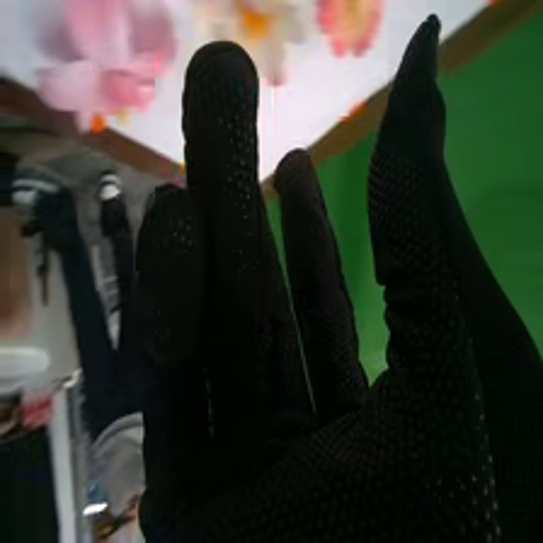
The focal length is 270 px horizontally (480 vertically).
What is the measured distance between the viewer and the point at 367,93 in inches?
11.85

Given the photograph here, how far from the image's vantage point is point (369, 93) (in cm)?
30.2

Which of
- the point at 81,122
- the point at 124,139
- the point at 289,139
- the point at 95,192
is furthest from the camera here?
the point at 95,192

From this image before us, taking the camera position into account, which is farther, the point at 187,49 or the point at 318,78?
the point at 318,78

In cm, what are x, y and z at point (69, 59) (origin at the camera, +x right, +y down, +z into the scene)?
(-13.2, -7.6, 17.5)

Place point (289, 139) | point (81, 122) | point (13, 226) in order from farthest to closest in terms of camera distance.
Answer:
1. point (13, 226)
2. point (289, 139)
3. point (81, 122)

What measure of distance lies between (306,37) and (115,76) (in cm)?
14.1

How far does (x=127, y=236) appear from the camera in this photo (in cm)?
181.5

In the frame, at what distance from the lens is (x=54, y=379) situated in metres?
1.68

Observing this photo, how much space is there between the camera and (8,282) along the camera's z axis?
1.15 meters

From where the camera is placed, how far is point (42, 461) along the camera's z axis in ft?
2.25

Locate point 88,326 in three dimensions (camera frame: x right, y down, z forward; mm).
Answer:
(-1028, 175, 1504)

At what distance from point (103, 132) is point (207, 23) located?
10.8 centimetres

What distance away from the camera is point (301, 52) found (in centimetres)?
23.1

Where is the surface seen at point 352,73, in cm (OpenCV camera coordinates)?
(7.8, -10.9, 27.1)

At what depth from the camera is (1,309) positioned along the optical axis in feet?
3.62

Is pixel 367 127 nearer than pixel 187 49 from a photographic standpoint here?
No

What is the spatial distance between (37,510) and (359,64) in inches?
34.32

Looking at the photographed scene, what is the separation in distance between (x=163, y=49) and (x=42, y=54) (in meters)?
0.07

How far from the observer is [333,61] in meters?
0.25

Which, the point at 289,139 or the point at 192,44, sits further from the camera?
the point at 289,139

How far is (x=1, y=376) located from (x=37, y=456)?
0.465 ft

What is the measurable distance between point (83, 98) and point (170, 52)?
0.188ft
